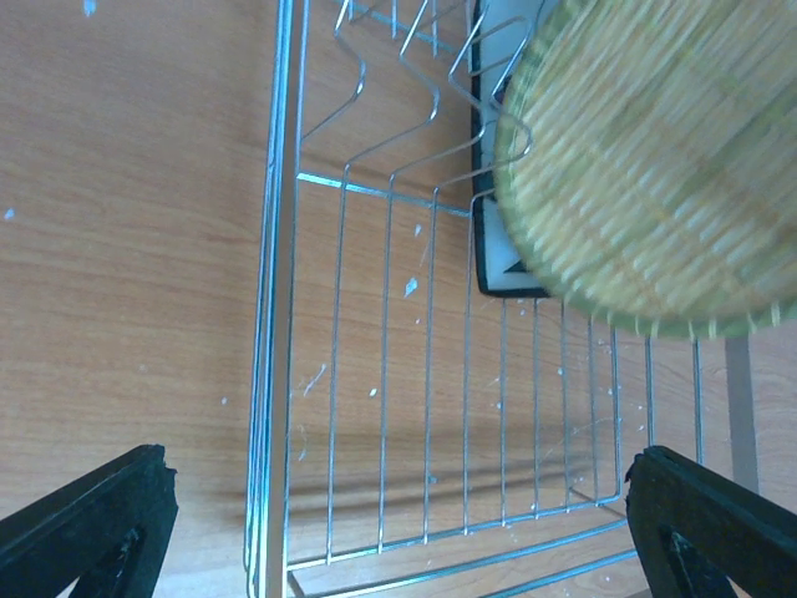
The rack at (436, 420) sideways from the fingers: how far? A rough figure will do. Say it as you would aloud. Right: twenty-four millimetres.
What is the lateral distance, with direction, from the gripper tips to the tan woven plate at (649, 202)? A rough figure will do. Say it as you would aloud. Right: one hundred twenty millimetres.
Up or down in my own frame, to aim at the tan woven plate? Up.
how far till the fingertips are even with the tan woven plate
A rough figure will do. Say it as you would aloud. One hundred sixty-one millimetres.
